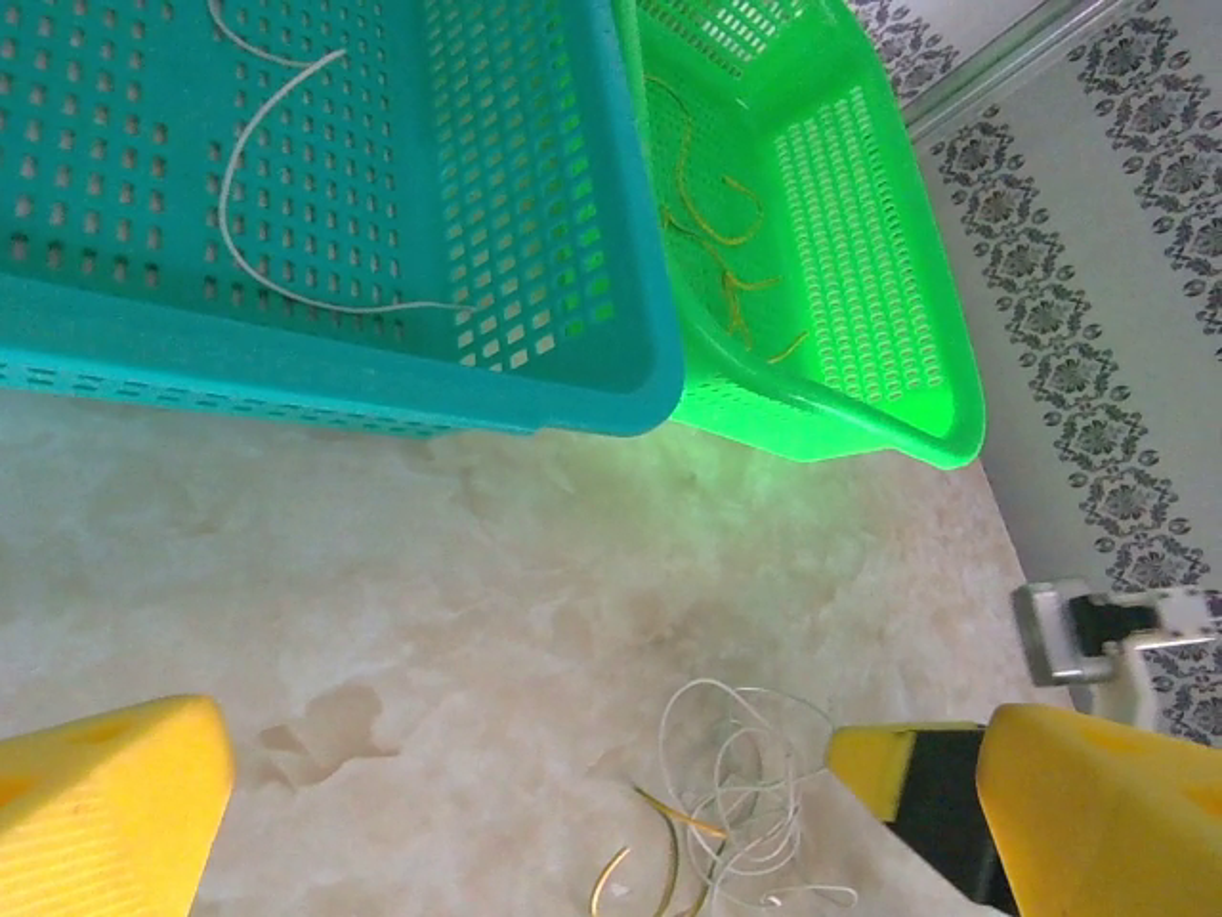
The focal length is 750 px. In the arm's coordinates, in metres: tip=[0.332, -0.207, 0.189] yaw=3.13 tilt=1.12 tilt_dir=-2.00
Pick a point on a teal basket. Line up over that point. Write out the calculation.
Teal basket: at (455, 163)
Going straight down, the gripper lands at: (207, 814)
Offset right in the picture ~ 0.028 m
Offset up in the picture ~ 0.259 m
Picture right, in the arm's axes = (cos(yaw), sin(yaw)) = (cos(3.13), sin(3.13)) = (-1.000, 0.012)
Picture up, in the arm's axes = (-sin(yaw), cos(yaw)) = (-0.012, -1.000)
Move = offset right * picture right + offset up * picture up = 0.028 * (-1.000, 0.012) + 0.259 * (-0.012, -1.000) = (-0.031, -0.259) m
Goal = tip + move = (0.332, -0.207) + (-0.031, -0.259) = (0.301, -0.466) m
Distance to move = sqrt((-0.031)**2 + (-0.259)**2) = 0.261 m
Lined up before moving (within 0.02 m)? 0.261 >= 0.02, so no
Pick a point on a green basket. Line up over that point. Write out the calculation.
Green basket: at (829, 348)
Going straight down, the gripper lands at: (207, 814)
Offset right in the picture ~ 0.302 m
Offset up in the picture ~ 0.294 m
Picture right, in the arm's axes = (cos(yaw), sin(yaw)) = (cos(3.13), sin(3.13)) = (-1.000, 0.012)
Picture up, in the arm's axes = (-sin(yaw), cos(yaw)) = (-0.012, -1.000)
Move = offset right * picture right + offset up * picture up = 0.302 * (-1.000, 0.012) + 0.294 * (-0.012, -1.000) = (-0.306, -0.290) m
Goal = tip + move = (0.332, -0.207) + (-0.306, -0.290) = (0.026, -0.497) m
Distance to move = sqrt((-0.306)**2 + (-0.290)**2) = 0.422 m
Lined up before moving (within 0.02 m)? 0.422 >= 0.02, so no
